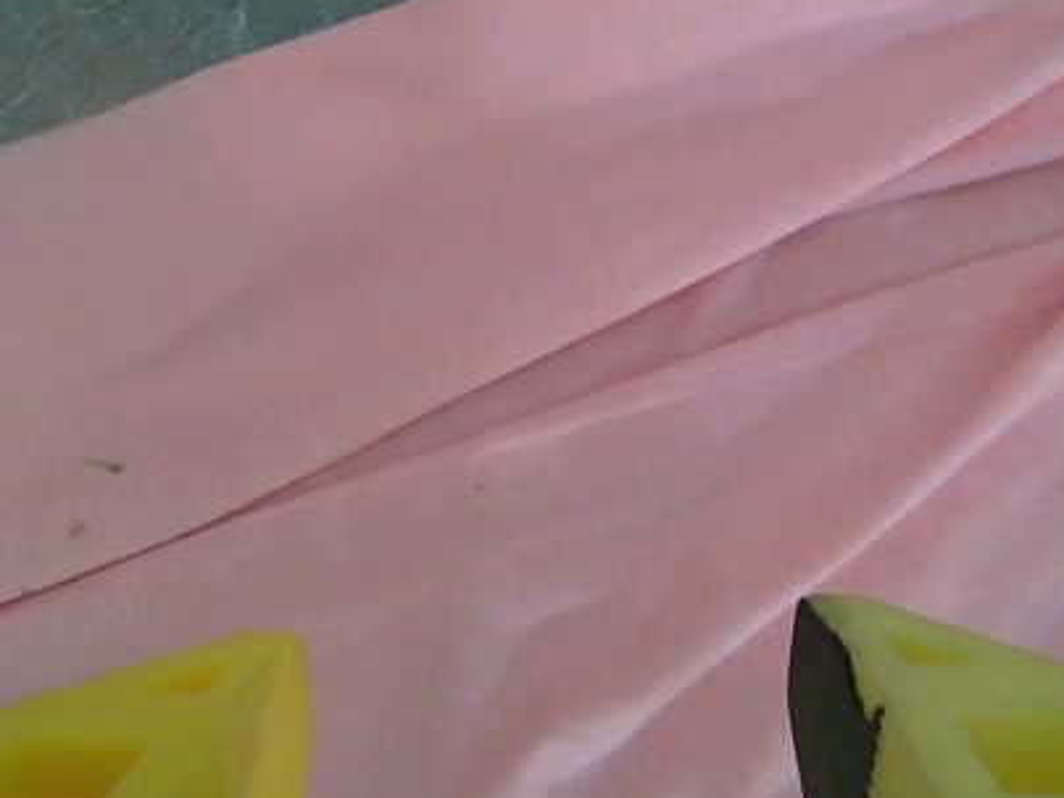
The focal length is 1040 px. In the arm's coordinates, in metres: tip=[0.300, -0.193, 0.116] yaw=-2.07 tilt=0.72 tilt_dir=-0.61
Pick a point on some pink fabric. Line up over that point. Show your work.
Pink fabric: pixel (883, 214)
Where the gripper would land: (505, 598)
Error right in the picture ≈ 0.078 m
Error up in the picture ≈ 0.073 m
Picture right, in the arm's axes = (cos(yaw), sin(yaw)) = (cos(-2.07), sin(-2.07)) = (-0.479, -0.878)
Picture up, in the arm's axes = (-sin(yaw), cos(yaw)) = (0.878, -0.479)
Move = error right · picture right + error up · picture up = 0.078 · (-0.479, -0.878) + 0.073 · (0.878, -0.479) = (0.027, -0.103) m
Target = tip + move = (0.300, -0.193) + (0.027, -0.103) = (0.327, -0.296) m
Length of the move = √(0.027² + (-0.103)²) = 0.106 m
Already lined up (within 0.02 m)? 0.106 ≥ 0.02, so no
